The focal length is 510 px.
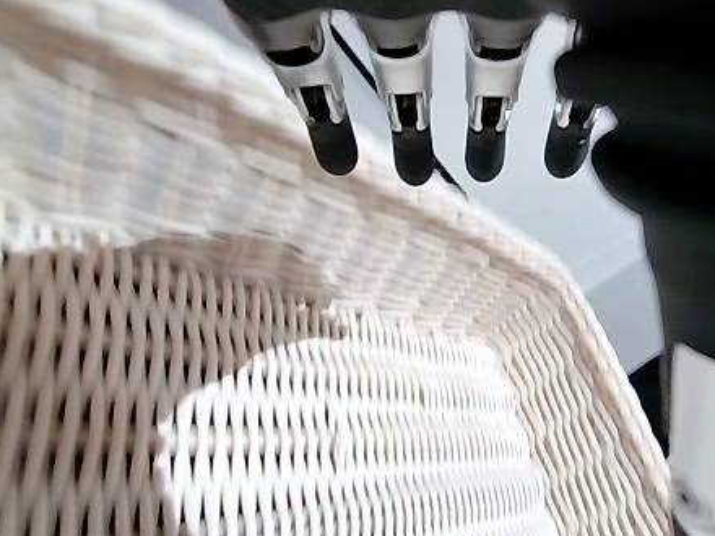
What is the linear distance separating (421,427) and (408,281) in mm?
72

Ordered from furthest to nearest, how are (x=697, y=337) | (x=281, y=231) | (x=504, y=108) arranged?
(x=281, y=231)
(x=504, y=108)
(x=697, y=337)

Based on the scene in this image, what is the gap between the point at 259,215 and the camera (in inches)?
7.60

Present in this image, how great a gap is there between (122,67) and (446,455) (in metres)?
0.18

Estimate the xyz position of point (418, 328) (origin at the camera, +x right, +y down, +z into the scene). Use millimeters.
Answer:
(30, 31, 249)

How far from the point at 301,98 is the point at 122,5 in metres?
0.06

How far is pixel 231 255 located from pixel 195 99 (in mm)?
54

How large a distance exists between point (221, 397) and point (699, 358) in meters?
0.13

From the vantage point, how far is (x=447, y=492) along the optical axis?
202 millimetres

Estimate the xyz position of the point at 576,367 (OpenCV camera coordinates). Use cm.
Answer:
(12.0, 5.5, 26.3)

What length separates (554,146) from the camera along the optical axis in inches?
5.76

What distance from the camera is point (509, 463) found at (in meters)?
0.24

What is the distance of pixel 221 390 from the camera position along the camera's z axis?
16.1cm

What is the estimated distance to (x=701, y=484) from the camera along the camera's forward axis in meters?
0.07

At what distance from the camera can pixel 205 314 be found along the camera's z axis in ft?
0.57

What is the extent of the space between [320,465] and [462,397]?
99mm

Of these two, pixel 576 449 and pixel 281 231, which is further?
pixel 576 449

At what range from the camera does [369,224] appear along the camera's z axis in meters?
0.22

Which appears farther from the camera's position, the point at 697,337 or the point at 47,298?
the point at 47,298

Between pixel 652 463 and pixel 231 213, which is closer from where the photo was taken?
pixel 231 213

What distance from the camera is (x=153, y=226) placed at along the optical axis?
17.8 centimetres

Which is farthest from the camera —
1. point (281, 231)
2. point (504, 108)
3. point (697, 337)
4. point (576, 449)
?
point (576, 449)

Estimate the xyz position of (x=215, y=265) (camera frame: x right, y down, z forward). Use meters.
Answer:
(-0.049, 0.000, 0.187)
